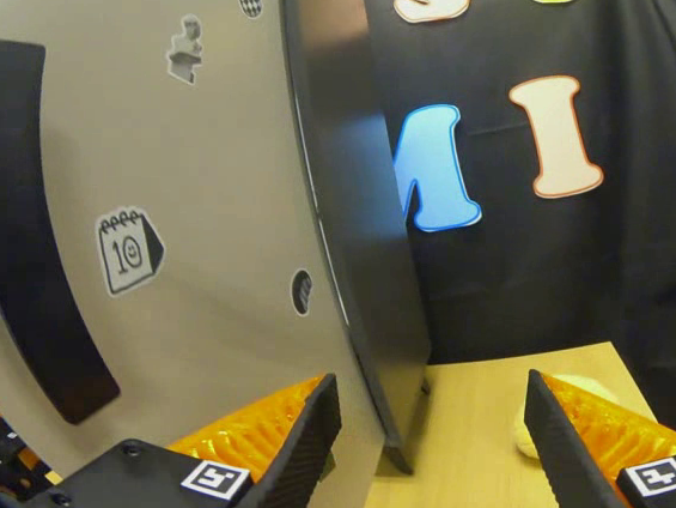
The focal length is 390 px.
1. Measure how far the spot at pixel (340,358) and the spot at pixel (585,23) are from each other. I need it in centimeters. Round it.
90 cm
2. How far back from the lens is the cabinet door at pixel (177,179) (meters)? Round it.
0.21 m
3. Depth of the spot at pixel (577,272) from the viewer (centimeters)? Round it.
70 cm
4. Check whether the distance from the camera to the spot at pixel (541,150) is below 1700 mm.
Yes
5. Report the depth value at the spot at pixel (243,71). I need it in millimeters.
274 mm
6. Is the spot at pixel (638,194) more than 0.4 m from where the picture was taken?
Yes
